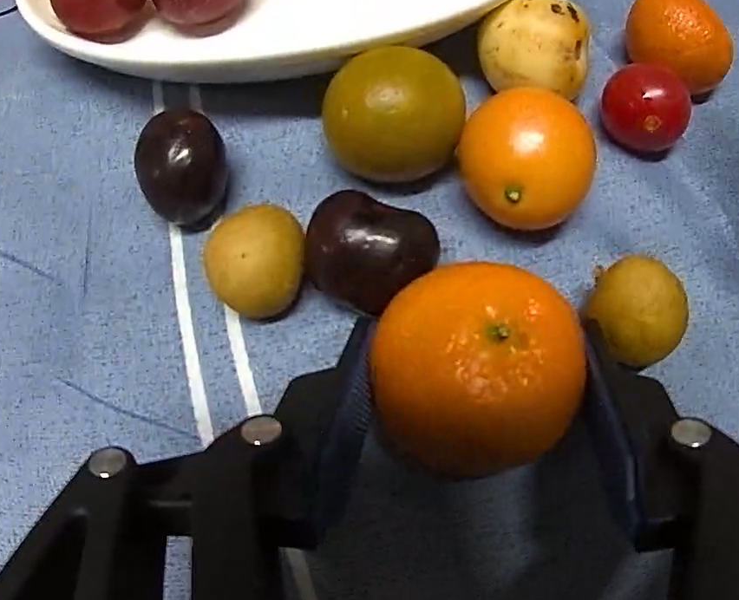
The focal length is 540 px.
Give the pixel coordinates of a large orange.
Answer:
(478, 367)

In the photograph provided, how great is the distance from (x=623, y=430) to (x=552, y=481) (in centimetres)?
4.3

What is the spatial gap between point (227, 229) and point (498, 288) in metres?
0.065

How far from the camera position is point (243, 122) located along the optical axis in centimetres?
15.8

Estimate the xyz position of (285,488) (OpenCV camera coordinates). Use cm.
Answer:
(-1.3, 2.8, 7.6)

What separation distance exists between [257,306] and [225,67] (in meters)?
0.065

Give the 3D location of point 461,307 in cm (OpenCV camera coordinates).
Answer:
(1.7, 0.1, 9.9)

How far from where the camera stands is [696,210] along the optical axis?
14.3 cm

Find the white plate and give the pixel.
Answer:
(335, 27)

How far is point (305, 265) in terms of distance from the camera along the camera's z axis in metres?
0.129

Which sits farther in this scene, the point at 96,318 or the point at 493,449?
the point at 96,318

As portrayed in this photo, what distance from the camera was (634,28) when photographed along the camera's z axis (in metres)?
0.154

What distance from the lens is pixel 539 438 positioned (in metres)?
0.095

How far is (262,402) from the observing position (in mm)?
127

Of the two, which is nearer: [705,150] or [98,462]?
[98,462]

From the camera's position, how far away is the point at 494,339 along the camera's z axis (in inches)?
3.72

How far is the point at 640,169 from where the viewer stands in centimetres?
15.1

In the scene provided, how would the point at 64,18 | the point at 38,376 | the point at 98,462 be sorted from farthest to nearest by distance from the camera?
1. the point at 64,18
2. the point at 38,376
3. the point at 98,462
